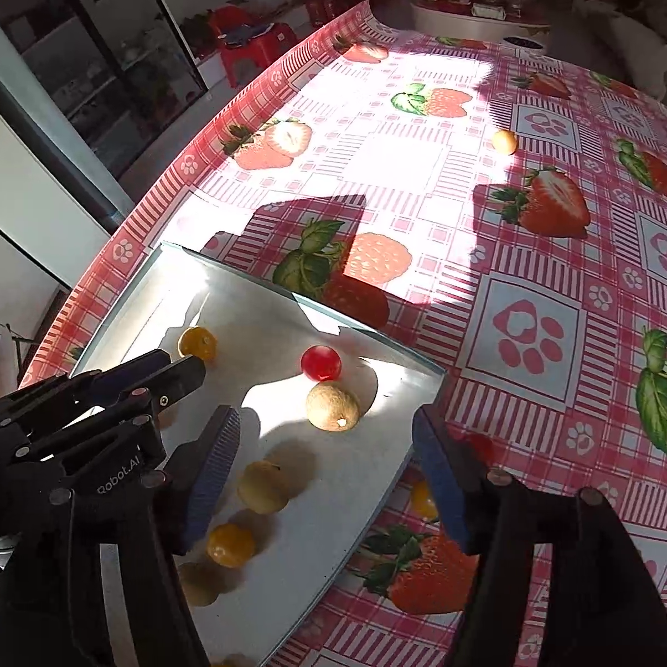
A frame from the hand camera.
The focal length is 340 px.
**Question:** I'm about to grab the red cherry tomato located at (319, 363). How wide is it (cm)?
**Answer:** 2.1 centimeters

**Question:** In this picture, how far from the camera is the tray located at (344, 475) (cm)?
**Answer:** 16.2 centimeters

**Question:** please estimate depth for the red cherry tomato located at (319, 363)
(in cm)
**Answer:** 17.3 centimeters

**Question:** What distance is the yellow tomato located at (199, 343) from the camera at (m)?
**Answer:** 0.198 meters

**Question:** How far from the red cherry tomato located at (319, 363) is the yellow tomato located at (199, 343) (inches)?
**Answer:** 3.1 inches

